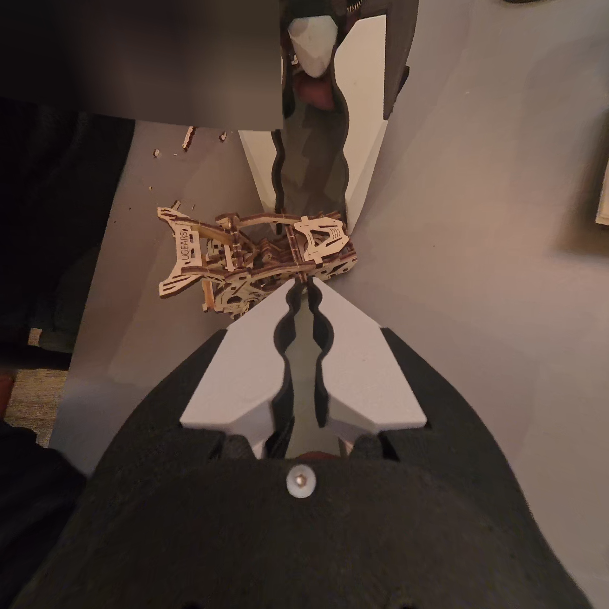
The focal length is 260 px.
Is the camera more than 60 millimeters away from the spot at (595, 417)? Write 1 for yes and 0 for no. 1
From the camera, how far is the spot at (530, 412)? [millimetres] The spot at (530, 412) sits about 119 millimeters away.
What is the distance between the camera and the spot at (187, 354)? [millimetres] Estimated at 199 millimeters.
